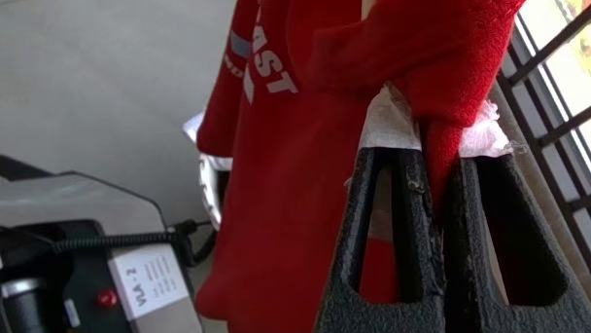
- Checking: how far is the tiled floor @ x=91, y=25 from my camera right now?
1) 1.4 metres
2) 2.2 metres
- 1)
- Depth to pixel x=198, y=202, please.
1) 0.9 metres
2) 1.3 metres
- 2)
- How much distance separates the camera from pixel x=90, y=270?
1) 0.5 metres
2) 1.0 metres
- 2)
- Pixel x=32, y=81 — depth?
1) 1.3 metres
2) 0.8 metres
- 1)
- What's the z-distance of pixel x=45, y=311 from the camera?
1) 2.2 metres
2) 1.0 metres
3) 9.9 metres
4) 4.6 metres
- 2)
